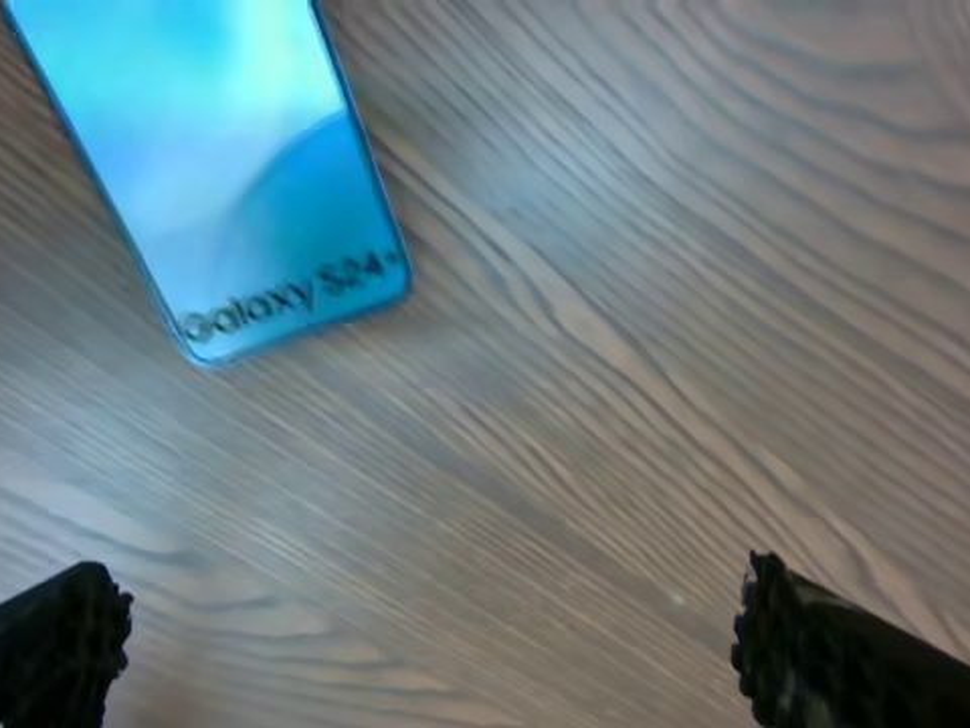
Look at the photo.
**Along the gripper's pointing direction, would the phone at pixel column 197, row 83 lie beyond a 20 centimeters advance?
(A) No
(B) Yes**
A

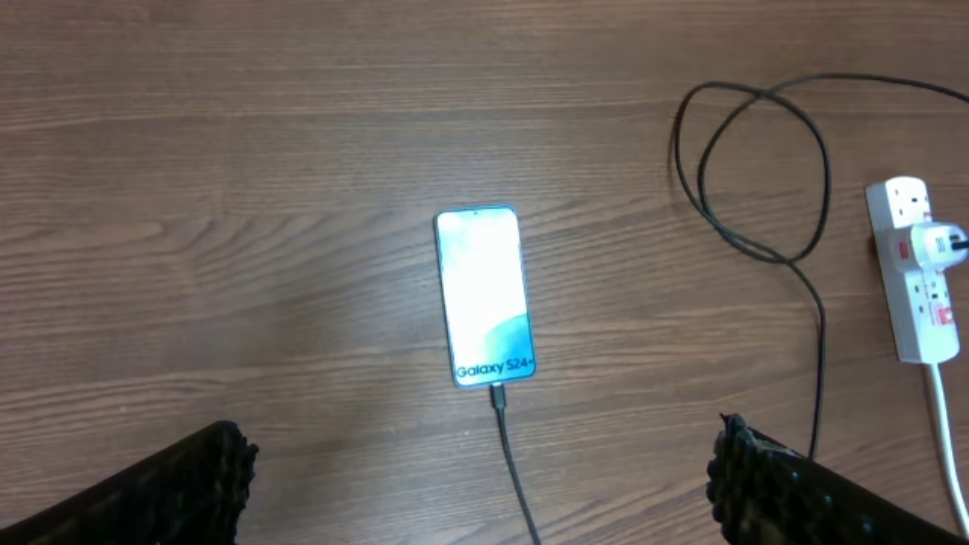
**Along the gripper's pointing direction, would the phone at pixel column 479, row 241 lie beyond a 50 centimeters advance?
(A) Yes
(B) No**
B

